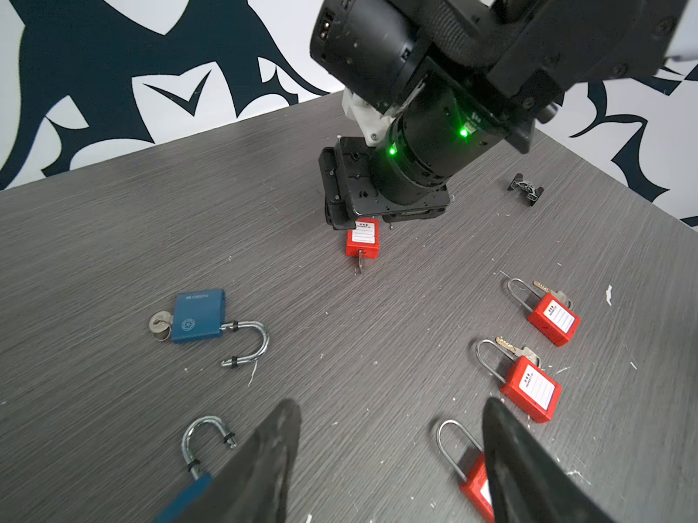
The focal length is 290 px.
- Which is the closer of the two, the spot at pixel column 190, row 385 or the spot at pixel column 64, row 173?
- The spot at pixel column 190, row 385 is in front.
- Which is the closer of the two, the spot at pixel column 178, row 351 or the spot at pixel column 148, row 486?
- The spot at pixel column 148, row 486 is in front.
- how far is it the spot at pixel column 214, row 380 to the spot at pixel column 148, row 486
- Just about 73 millimetres.
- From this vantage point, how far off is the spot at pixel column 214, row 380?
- 282 millimetres.
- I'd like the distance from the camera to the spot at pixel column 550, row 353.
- 311 millimetres, roughly.
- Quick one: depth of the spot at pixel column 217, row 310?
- Around 299 millimetres.
